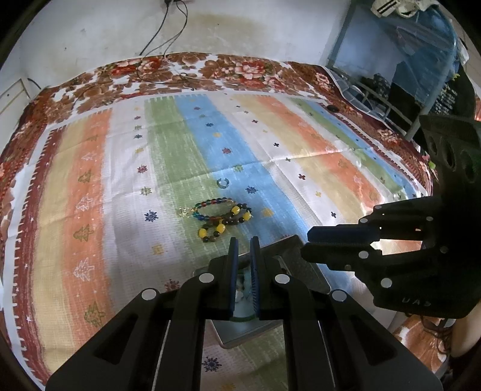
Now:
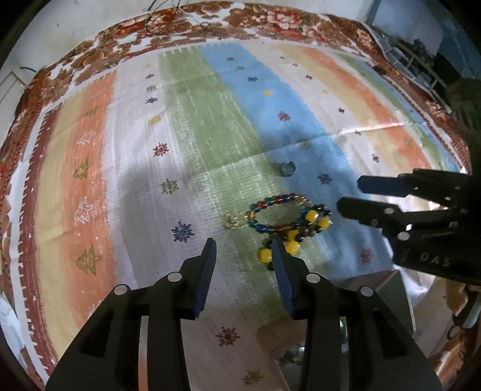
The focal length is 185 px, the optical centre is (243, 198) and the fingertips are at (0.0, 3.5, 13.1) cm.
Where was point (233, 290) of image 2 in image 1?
[179, 253]
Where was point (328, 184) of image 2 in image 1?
[253, 193]
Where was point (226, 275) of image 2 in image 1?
[175, 243]
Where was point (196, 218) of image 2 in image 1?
[160, 209]
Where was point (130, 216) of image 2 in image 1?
[118, 206]
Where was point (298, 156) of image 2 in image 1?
[232, 176]
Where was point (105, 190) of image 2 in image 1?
[102, 190]
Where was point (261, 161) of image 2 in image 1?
[205, 178]
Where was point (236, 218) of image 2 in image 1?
[185, 211]
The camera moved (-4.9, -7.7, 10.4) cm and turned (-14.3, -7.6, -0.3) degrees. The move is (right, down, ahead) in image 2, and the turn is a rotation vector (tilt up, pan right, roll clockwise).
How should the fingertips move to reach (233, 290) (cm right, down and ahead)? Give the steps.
In image 1: (179, 253)
Lens distortion: small
Corrected for the turn = (179, 253) rotated by (14.3, 7.6, 0.3) degrees = (207, 204)
Parallax in y = 204 - 290 = -86 px
Pixels from centre = 204 - 198 = 6 px
Depth = (focal length × move down - pixels from centre × move ahead) / parallax = (185 × (-7.7) - 6 × 10.4) / (-86) = (-1424.5 - 62.4) / (-86) = -1486.9 / (-86) = 17.3 cm
Right of the camera ≈ -1.1 cm
Down from the camera ≈ 9.4 cm
Offset = (right, down, depth) - fingertips = (-1.1, 9.4, 17.3) - (0.0, 3.5, 13.1) = (-1.1, 5.9, 4.2) cm
Would closing now pinch that exact spot? no
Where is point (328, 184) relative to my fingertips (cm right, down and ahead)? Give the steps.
In image 1: (253, 193)
Lens distortion: too large to triangulate
Depth by eye ≈ 22.8 cm
Right of the camera ≈ 11.3 cm
Down from the camera ≈ -2.0 cm
Offset = (right, down, depth) - fingertips = (11.3, -2.0, 22.8) - (0.0, 3.5, 13.1) = (11.3, -5.5, 9.7) cm
Would closing now pinch that exact spot? no
